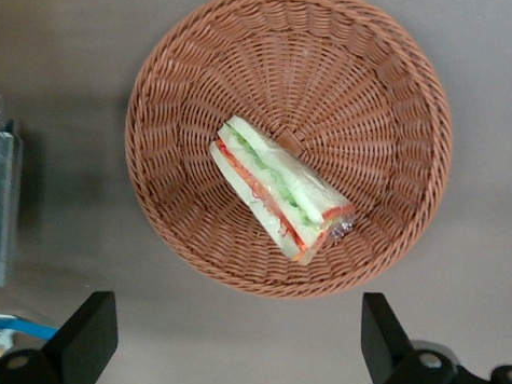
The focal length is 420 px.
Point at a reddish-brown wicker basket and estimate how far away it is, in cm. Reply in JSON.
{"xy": [185, 41], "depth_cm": 36.4}
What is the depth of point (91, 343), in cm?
12.7
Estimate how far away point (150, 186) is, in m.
0.407
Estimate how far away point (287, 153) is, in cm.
39.8
